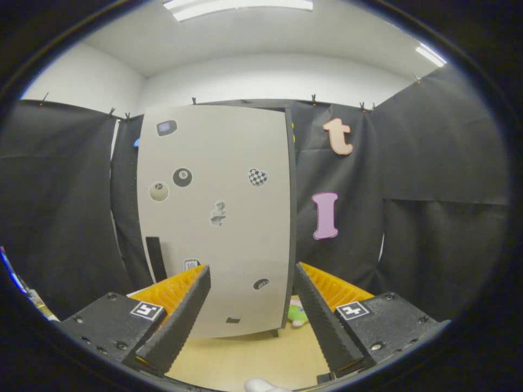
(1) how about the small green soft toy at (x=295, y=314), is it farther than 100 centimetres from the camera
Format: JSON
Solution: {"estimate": false}
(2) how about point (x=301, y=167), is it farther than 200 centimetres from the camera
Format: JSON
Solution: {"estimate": false}
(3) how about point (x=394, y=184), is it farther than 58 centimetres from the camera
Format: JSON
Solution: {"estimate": true}
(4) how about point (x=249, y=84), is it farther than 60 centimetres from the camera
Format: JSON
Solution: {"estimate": true}
